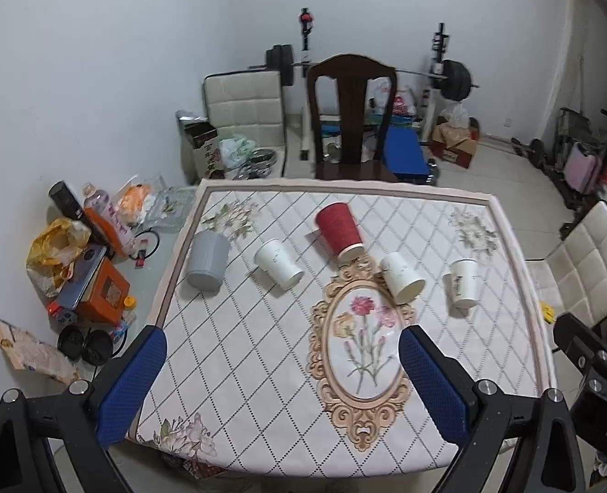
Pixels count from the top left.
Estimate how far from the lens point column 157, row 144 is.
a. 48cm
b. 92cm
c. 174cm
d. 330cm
b
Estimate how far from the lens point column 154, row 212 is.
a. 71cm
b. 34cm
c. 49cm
a
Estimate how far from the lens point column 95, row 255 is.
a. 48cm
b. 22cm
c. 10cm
a
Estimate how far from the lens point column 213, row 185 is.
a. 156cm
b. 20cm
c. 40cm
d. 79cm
d
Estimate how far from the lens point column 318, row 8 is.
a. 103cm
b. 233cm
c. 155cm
c
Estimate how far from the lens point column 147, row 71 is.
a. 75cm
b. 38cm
a
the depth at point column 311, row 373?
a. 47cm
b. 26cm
a
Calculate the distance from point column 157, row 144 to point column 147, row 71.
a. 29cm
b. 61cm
a
